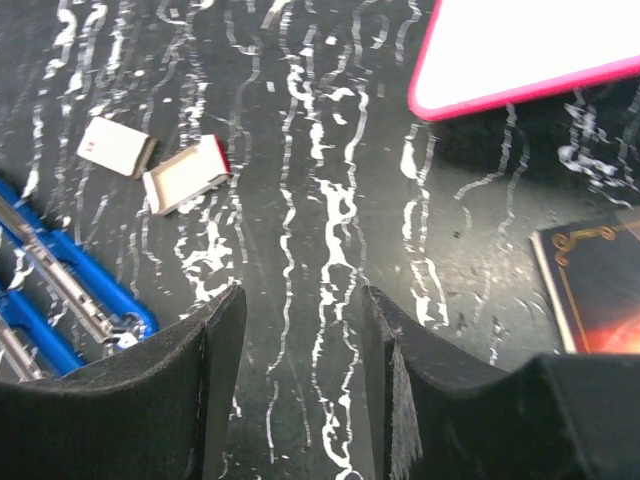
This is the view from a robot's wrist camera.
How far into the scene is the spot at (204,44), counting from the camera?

It's 384mm away.

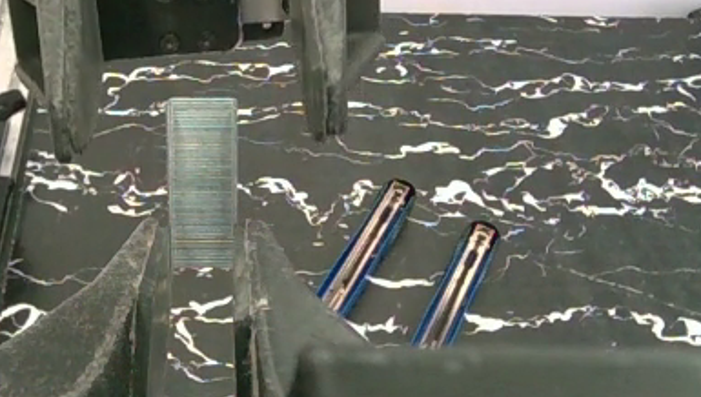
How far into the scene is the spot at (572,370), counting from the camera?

It's 36mm away.

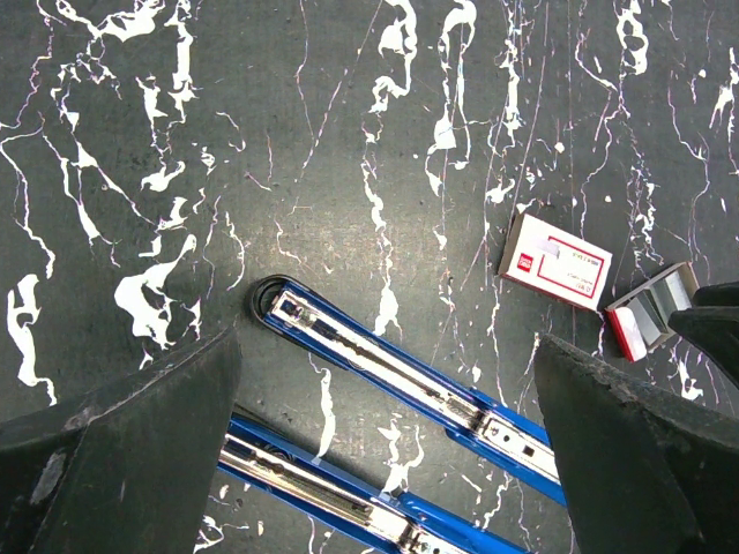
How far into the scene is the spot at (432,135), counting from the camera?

It's 293mm away.

